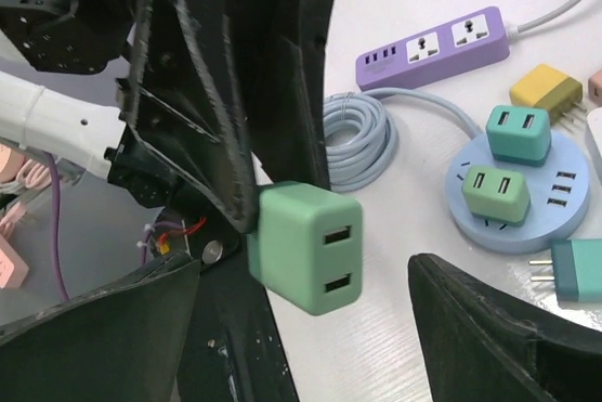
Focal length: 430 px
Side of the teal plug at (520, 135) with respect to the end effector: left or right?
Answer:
My answer: right.
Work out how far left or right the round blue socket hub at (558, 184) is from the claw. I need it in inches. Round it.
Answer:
8 inches right, roughly.
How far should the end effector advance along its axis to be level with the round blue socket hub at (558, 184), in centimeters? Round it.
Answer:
Looks like 14 centimeters.
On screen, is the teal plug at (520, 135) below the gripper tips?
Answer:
No.
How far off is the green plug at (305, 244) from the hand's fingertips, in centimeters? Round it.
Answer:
Something like 1 centimeter.
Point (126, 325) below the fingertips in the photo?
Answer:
Yes.
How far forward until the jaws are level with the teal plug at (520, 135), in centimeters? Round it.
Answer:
Roughly 15 centimeters ahead of the tips.
